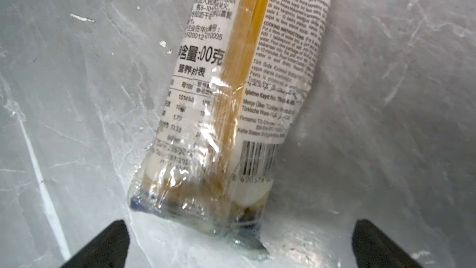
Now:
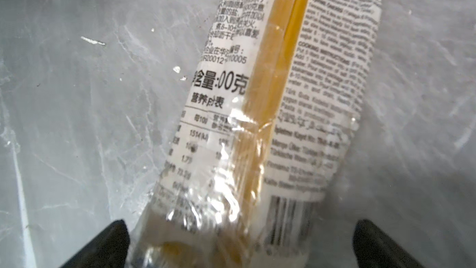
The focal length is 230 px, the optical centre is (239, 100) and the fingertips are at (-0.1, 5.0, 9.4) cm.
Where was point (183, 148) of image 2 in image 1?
[174, 109]
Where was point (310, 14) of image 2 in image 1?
out of view
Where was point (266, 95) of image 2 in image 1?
[238, 65]
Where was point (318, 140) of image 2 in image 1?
[278, 99]
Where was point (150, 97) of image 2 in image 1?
[141, 69]
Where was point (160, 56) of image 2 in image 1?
[147, 32]
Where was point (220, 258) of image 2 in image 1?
[207, 187]
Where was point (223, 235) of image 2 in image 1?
[208, 171]
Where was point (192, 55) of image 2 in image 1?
[176, 31]
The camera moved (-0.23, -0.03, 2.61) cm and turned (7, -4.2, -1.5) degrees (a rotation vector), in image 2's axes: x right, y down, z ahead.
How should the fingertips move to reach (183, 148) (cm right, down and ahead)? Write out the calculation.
In image 1: (174, 109)
Lens distortion: small, but non-square pixels can throw off triangulation
Estimated depth: about 9.7 cm
Right of the camera = (x - centre x) * depth / focal length = (183 - 239) * 9.7 / 230 = -2.4 cm
Down from the camera = (y - centre y) * depth / focal length = (148 - 100) * 9.7 / 230 = 2.0 cm
Offset = (right, down, depth) - fingertips = (-2.4, 2.0, 9.7) - (-0.1, 5.0, 9.4) = (-2.3, -3.0, 0.3) cm
If I closed now, would that point be between the fingertips? no
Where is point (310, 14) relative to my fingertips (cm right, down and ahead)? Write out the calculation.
In image 1: out of view, so can't triangulate
Estimated depth: about 9.8 cm
Right of the camera: about 3.0 cm
Down from the camera: about -3.5 cm
Offset = (right, down, depth) - fingertips = (3.0, -3.5, 9.8) - (-0.1, 5.0, 9.4) = (3.1, -8.5, 0.4) cm
If I closed now, would that point be between the fingertips? no
